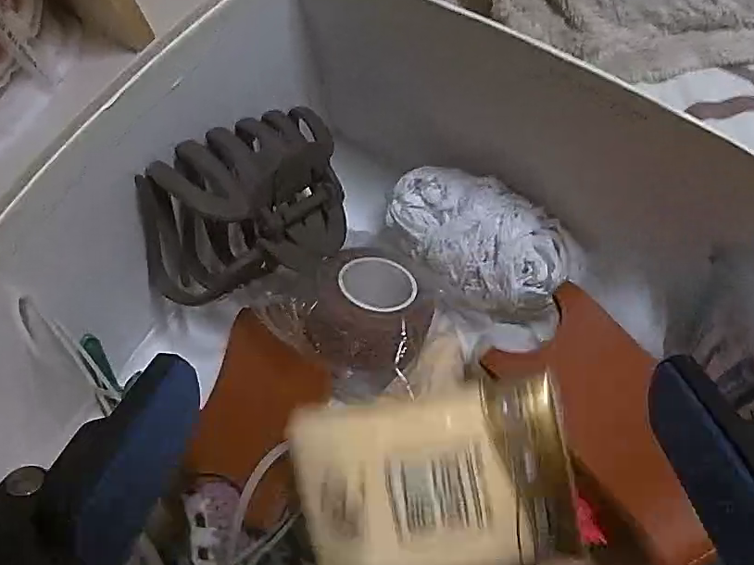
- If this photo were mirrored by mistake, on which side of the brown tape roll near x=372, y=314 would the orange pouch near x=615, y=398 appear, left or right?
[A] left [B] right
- A
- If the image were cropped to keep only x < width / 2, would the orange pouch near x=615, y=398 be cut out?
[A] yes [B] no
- A
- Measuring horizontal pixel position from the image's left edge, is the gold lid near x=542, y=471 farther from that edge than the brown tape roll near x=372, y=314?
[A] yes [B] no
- A
